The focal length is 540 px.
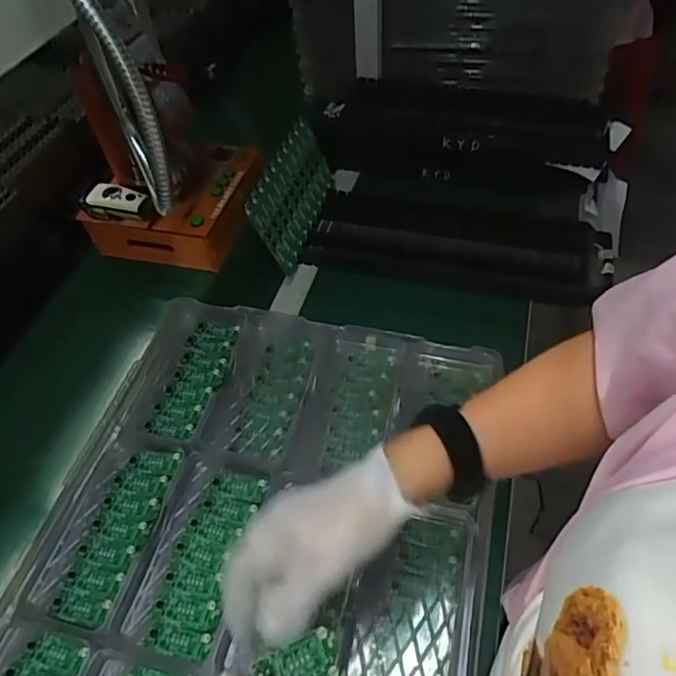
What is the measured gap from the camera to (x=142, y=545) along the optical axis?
0.50 metres

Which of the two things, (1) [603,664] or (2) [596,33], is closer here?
(1) [603,664]

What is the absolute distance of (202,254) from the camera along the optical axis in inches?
31.19

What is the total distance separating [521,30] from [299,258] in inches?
22.52

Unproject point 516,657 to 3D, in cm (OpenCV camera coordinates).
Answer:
(9.5, 16.9, 28.7)

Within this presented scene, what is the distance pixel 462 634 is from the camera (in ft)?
1.46

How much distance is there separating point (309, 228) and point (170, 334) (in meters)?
0.27

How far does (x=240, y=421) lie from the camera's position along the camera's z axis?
58.4 cm

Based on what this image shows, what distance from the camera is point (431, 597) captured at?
0.47m

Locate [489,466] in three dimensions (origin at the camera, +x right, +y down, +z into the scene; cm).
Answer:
(10.2, 8.6, 36.2)

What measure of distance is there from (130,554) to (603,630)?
43.0cm

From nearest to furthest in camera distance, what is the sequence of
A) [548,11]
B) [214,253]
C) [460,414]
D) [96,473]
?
[460,414]
[96,473]
[214,253]
[548,11]

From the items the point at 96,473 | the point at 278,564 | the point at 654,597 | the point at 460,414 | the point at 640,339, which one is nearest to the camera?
the point at 654,597

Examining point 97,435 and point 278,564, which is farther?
point 97,435

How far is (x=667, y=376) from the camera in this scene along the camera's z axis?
0.929ft

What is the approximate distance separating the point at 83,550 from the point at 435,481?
0.35m

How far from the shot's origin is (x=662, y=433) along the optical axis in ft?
0.78

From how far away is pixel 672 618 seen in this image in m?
0.17

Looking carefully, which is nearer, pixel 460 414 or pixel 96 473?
pixel 460 414

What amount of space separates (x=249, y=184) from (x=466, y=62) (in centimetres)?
47.5

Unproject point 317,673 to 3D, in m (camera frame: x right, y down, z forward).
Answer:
(-0.012, 0.202, 0.326)

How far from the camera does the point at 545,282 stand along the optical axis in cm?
73.7

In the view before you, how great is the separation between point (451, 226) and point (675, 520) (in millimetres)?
672
